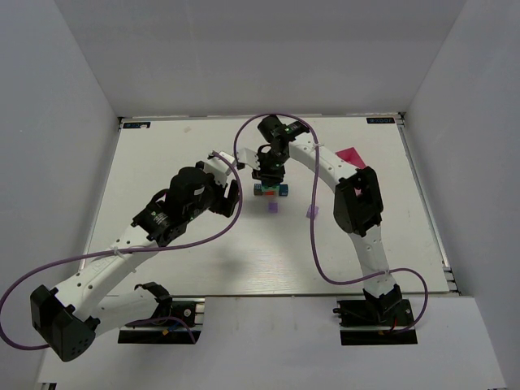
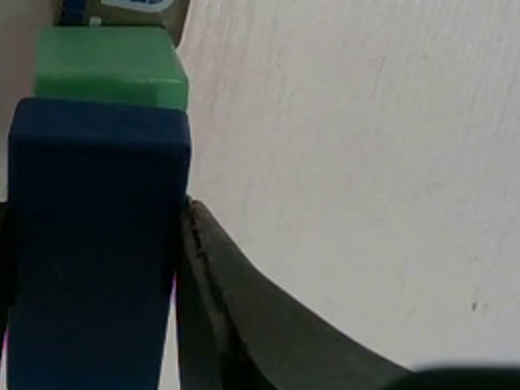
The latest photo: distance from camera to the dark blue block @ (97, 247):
5.5 in.
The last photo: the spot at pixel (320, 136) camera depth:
9.2 in.
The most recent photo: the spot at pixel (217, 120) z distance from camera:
8.8 in.
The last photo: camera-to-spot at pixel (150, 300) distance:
5.8 in.
